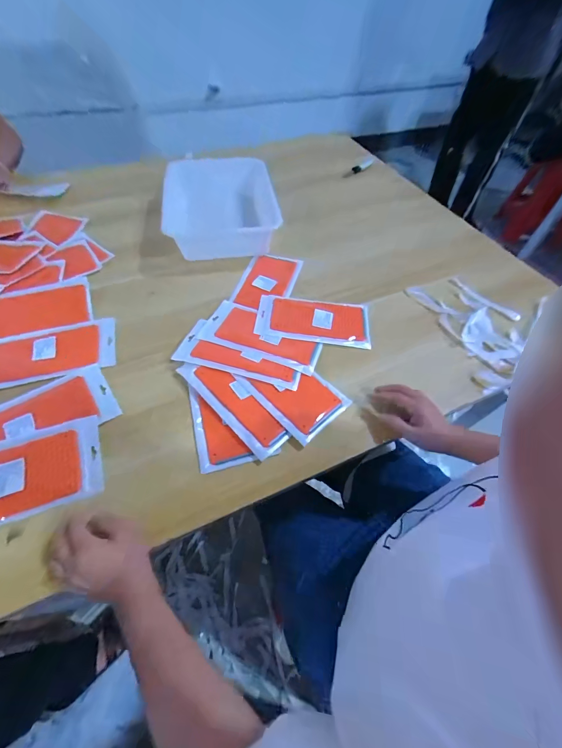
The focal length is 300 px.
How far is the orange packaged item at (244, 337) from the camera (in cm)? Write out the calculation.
Opposite edges: (209, 317), (319, 355)
Physical span ≈ 23.9 cm
Span in pixels = √((319 - 209)² + (355 - 317)²) = 116 px
Depth = focal length × physical span / span in pixels = 300 × 23.9 / 116 = 61.8 cm
